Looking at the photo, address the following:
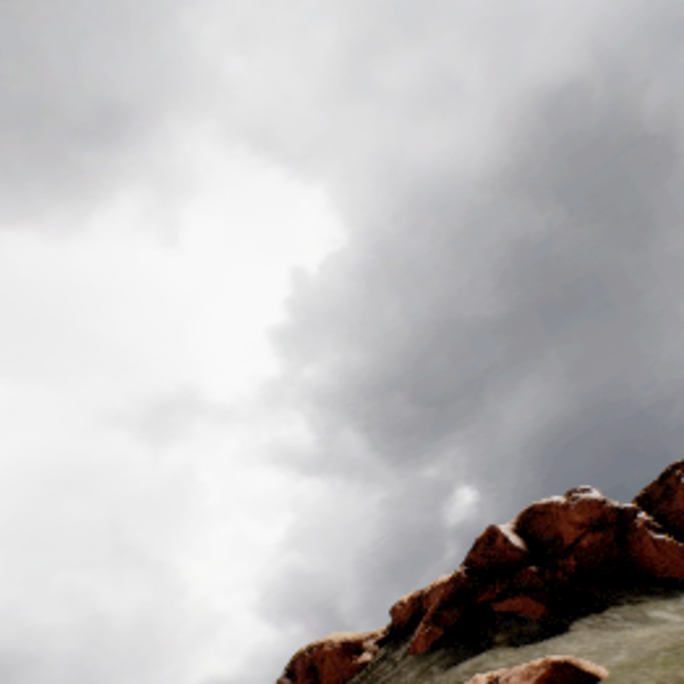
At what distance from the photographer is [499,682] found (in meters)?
21.7

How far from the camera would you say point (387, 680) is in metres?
30.2

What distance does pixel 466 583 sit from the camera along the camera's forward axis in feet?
102

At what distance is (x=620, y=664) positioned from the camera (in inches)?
800

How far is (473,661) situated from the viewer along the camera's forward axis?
2598 centimetres

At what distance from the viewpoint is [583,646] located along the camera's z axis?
23757 millimetres

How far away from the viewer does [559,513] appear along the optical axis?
3106 centimetres

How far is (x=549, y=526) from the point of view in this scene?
31.4 metres
